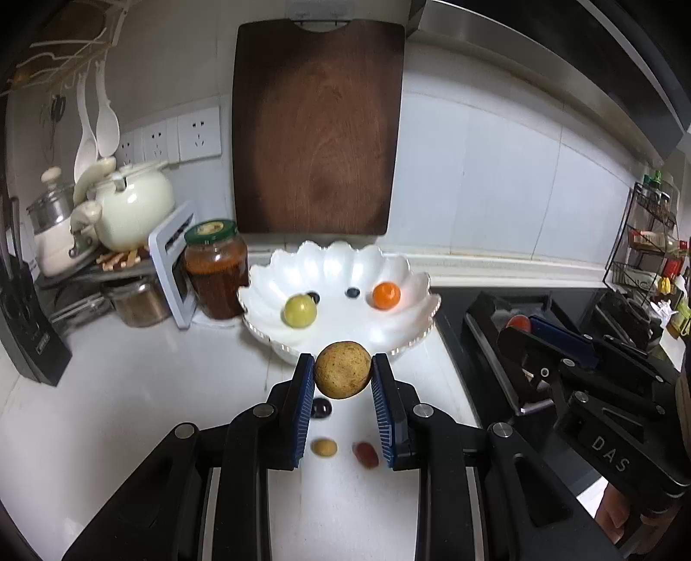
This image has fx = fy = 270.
Question: If this scene were split into depth-ordered layers for compositing, would the layer for the round brown fruit at (343, 370) sit below the layer for the orange fruit at (386, 294)?
Answer: no

Question: Suppose a cable pulls the green fruit at (300, 312) and the round brown fruit at (343, 370) toward the lens at the same speed. Does the round brown fruit at (343, 370) arrive first?
Answer: yes

